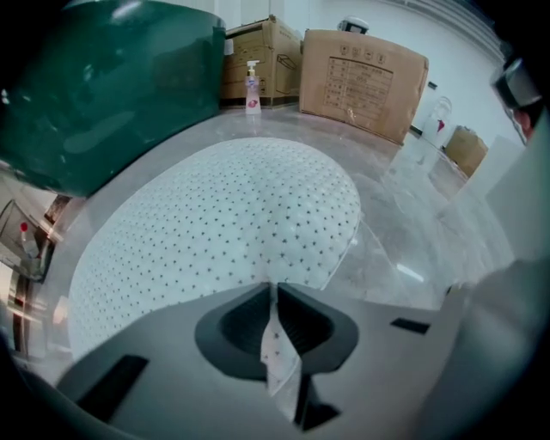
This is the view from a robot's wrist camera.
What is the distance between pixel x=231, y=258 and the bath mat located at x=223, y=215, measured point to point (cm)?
6.0 centimetres
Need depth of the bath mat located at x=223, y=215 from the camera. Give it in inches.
6.3 inches
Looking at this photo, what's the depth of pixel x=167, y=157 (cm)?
28.7 centimetres
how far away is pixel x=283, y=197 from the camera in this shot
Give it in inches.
7.0 inches
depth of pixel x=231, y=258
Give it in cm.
12.8 centimetres
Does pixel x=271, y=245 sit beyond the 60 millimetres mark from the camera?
yes
